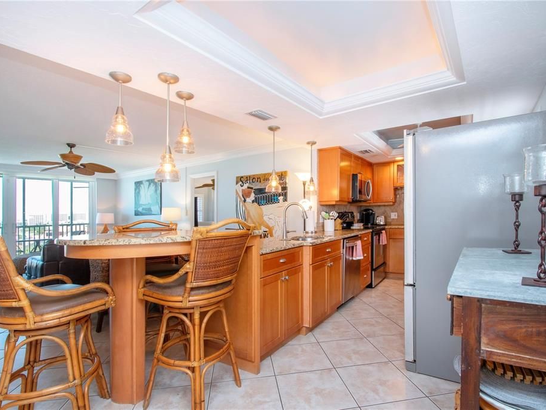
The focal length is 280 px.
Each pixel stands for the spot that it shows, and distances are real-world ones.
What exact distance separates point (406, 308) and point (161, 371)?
194 cm

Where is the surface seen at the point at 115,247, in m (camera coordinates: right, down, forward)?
(-0.84, 0.23, 1.51)

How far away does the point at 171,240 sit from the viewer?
1.56m

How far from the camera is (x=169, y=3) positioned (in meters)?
1.46

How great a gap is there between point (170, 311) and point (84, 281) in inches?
88.8

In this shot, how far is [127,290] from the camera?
5.75 ft

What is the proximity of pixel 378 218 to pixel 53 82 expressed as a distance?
17.2 ft

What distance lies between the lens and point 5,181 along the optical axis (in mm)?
6773

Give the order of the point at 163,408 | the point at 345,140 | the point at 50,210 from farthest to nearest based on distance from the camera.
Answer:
the point at 50,210 → the point at 345,140 → the point at 163,408

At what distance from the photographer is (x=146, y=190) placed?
7.51 meters

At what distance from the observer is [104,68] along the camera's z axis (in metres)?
1.94

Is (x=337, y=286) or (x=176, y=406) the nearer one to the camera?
(x=176, y=406)

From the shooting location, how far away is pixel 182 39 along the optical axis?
1.65m

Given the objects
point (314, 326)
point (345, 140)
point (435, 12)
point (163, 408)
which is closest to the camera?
point (435, 12)

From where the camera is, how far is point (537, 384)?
872mm

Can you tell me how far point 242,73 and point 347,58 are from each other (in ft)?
3.10

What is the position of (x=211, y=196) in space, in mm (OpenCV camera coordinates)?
(-1880, -246, 8576)

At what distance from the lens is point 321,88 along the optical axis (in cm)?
283

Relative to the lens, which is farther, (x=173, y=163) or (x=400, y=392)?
(x=173, y=163)

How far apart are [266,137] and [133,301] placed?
10.4ft

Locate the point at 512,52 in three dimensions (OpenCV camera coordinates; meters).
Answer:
(1.48, -0.94, 1.63)

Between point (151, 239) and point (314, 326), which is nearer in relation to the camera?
point (151, 239)

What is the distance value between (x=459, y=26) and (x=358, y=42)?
81 centimetres
